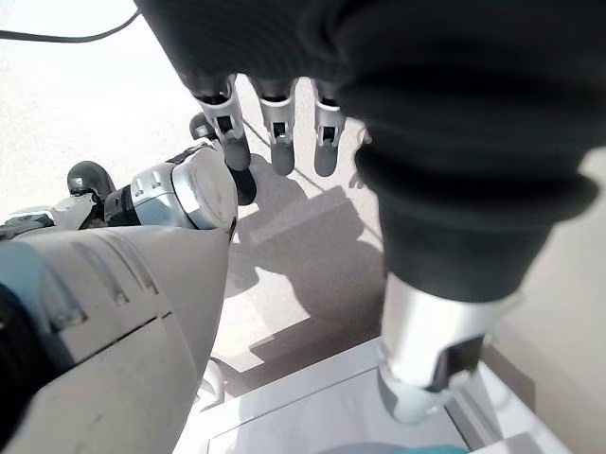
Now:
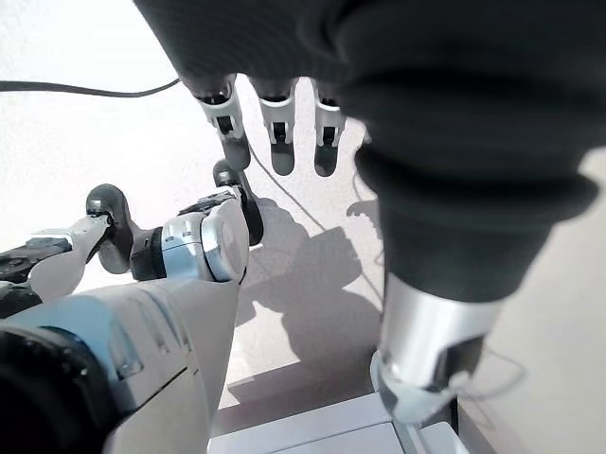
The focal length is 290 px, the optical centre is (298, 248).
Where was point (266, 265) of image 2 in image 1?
[266, 224]
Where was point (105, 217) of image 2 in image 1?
[89, 194]
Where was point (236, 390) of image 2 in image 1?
[258, 350]
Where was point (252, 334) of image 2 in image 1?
[264, 295]
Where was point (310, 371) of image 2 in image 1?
[327, 322]
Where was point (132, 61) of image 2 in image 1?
[81, 19]
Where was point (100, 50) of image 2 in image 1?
[45, 12]
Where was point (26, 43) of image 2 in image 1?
out of view
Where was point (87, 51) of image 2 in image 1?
[32, 16]
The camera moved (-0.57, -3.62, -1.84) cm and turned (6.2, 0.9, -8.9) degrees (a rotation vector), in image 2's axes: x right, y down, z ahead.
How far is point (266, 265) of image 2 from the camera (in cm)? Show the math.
Same point in image 1: (266, 224)
Lens distortion: small
With the camera's turn undone = (266, 224) rotated by (-6.2, -0.9, 8.9) degrees = (263, 250)
Shift in y = 250 - 265 = -15 px
Pixels from centre = 250 - 248 = 2 px
Depth = (focal length · move down - pixels from centre · move ahead) / shift = (290 · (-3.62) - 2 · (-1.84)) / (-15) = (-1049.8 - (-3.68)) / (-15) = -1046.12 / (-15) = 69.7 cm
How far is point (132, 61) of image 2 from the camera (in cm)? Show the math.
Same point in image 1: (81, 19)
Lens distortion: too large to triangulate
Depth ≈ 56.6 cm
